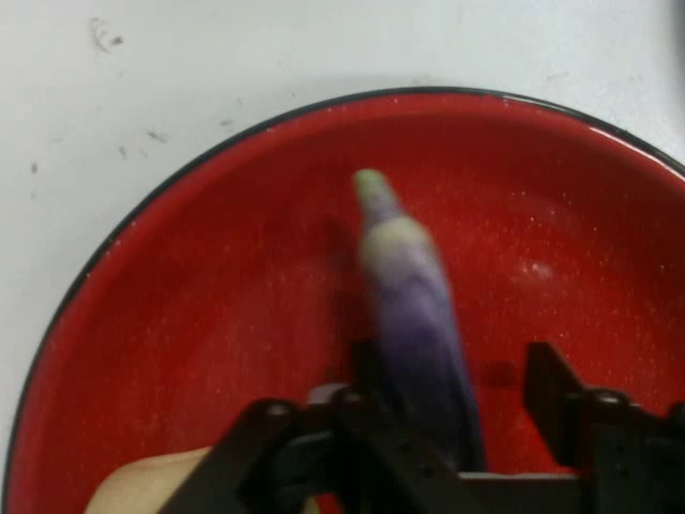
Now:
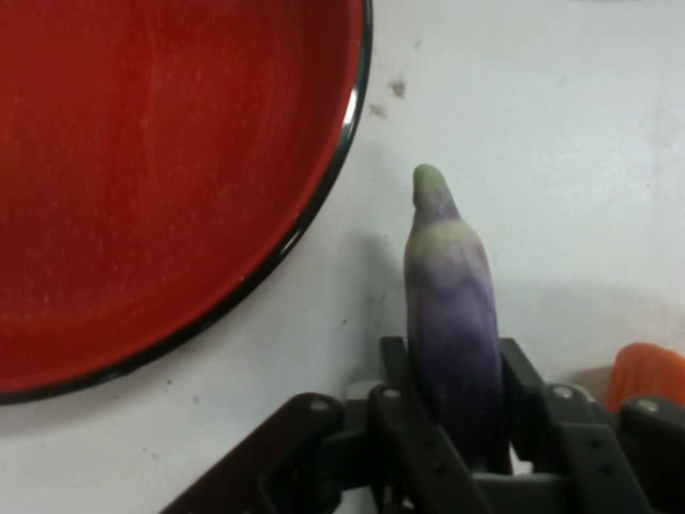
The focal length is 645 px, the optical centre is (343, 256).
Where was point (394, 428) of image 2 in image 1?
on the gripper
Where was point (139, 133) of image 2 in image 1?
out of view
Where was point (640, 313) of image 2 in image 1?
out of view
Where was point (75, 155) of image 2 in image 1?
out of view
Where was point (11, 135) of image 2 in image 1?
out of view
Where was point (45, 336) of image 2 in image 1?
out of view
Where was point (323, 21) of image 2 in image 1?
out of view
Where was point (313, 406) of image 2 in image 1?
on the gripper
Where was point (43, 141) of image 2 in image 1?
out of view
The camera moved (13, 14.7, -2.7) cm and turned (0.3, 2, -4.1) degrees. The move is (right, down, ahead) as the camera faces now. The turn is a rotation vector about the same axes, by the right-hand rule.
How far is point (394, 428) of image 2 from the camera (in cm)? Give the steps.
In image 1: it moves with the camera, so can't triangulate
Depth ≈ 11.6 cm
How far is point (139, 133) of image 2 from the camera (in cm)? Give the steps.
In image 1: out of view, so can't triangulate
Depth ≈ 23.7 cm
